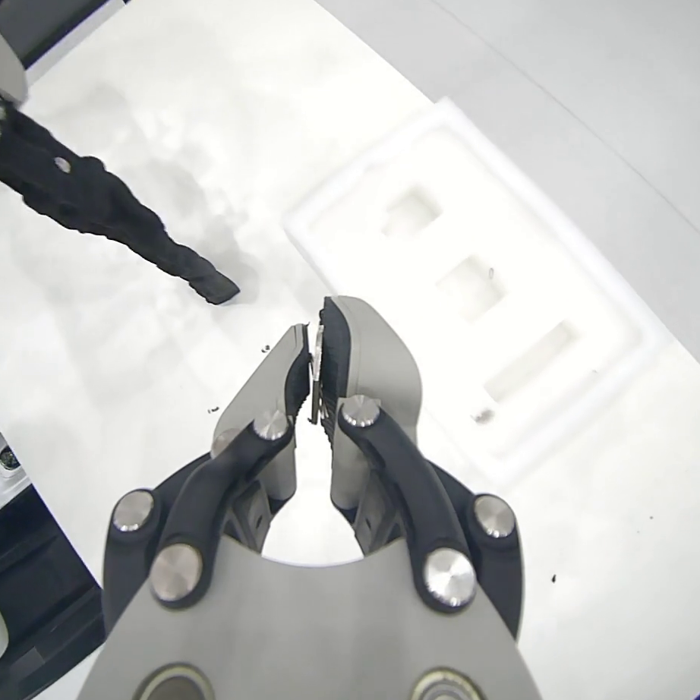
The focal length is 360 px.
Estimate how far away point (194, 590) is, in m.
0.056
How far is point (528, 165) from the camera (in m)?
1.001
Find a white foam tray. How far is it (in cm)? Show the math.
Location: (521, 329)
Opposite edges: (358, 158), (585, 420)
Span in the image = √((585 - 358)² + (420 - 158)²) = 347 px
Real span ≈ 31.6 cm
Distance = focal length · real span / span in the image = 360 · 31.6 / 347 = 32.8 cm
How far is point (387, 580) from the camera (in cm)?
5.9
